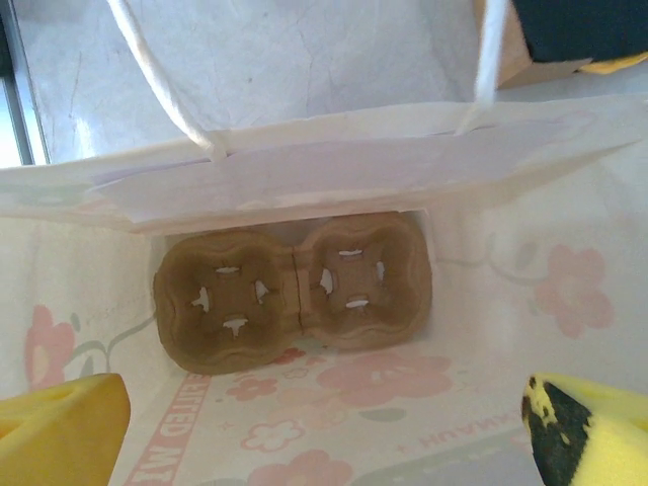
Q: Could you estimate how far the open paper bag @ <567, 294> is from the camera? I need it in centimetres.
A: 17.6cm
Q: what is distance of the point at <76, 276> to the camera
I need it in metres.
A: 0.173m
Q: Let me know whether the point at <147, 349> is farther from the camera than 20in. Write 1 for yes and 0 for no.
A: 0
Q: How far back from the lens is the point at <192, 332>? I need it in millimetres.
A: 318mm
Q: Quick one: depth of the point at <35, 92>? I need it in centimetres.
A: 32.3cm
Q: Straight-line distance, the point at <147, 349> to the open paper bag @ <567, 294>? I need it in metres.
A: 0.250m
